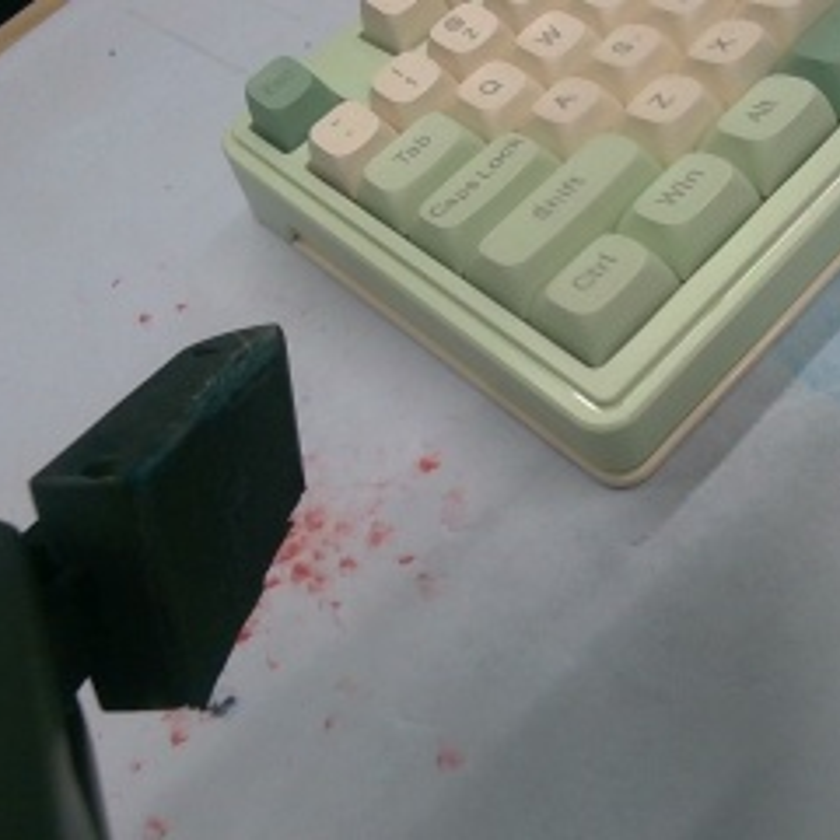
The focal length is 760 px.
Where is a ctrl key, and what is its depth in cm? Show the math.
Position in the image: (596, 302)
Edge pixels: (557, 342), (646, 253)
Apparent span = √((646 − 557)² + (342 − 253)²) = 126 px
Physical span ≈ 2.2 cm
Distance from the camera = focal length × physical span ÷ apparent span = 760 × 2.2 ÷ 126 = 13.3 cm
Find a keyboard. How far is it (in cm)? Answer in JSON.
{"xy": [586, 180], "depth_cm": 14.5}
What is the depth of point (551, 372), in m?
0.136
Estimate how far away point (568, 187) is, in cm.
14.6
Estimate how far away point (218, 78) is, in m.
0.272
